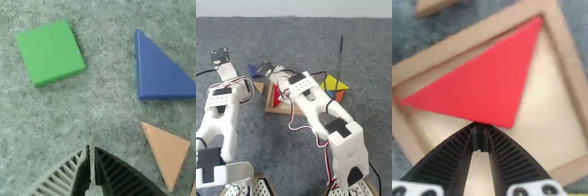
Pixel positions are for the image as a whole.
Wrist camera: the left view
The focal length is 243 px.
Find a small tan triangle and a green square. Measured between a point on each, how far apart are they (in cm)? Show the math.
Small tan triangle: pixel (168, 155), depth ≈ 14.8 cm
Green square: pixel (51, 52), depth ≈ 14.8 cm
Difference across the image ≈ 9.4 cm
Depth difference = 14.8 - 14.8 = 0.0 cm
Total distance = √(difference across the image² + depth difference²) = √(9.4² + 0.0²) = 9.4 cm
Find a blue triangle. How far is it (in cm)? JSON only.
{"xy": [163, 74], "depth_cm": 15.4}
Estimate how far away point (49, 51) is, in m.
0.148
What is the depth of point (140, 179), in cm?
10.1
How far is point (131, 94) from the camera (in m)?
0.160
